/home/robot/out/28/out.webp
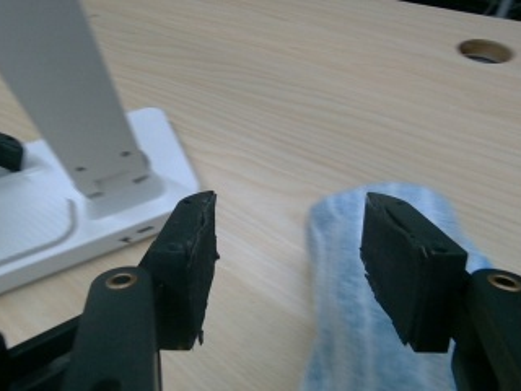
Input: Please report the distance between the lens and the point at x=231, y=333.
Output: 6.8 in
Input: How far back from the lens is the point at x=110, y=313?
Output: 2.3 in
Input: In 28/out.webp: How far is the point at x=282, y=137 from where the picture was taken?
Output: 10.7 in
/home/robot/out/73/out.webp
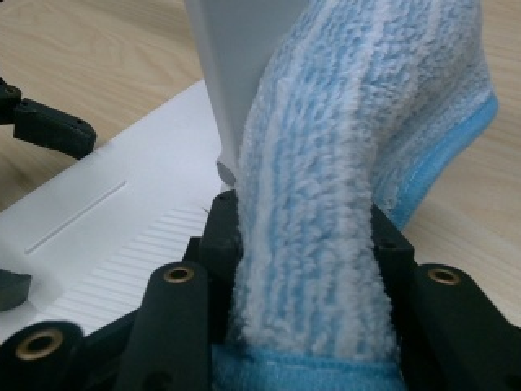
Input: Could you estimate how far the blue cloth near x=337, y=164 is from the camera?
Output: 2.9 in
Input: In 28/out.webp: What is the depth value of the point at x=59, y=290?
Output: 7.6 in
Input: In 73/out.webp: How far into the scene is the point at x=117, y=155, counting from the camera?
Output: 7.7 in
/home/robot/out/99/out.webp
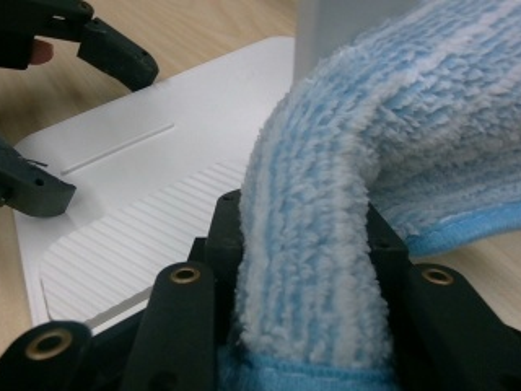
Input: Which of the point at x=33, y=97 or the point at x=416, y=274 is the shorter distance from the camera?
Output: the point at x=416, y=274
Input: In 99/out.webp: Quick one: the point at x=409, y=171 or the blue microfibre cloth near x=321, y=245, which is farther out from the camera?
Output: the point at x=409, y=171
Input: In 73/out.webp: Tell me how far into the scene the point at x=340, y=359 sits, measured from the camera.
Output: 2.4 in
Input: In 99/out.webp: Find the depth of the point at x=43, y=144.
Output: 6.9 in
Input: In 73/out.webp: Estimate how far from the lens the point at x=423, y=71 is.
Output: 3.2 in
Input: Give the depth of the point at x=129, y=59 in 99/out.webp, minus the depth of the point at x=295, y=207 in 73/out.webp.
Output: 4.5 in
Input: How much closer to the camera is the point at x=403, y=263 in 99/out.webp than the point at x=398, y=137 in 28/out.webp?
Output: 7.4 in
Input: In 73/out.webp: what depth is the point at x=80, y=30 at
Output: 12.8 in
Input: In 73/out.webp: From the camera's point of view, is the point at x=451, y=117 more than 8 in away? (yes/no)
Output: no
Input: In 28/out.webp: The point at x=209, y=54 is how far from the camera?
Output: 14.4 in
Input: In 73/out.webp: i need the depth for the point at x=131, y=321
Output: 2.7 in
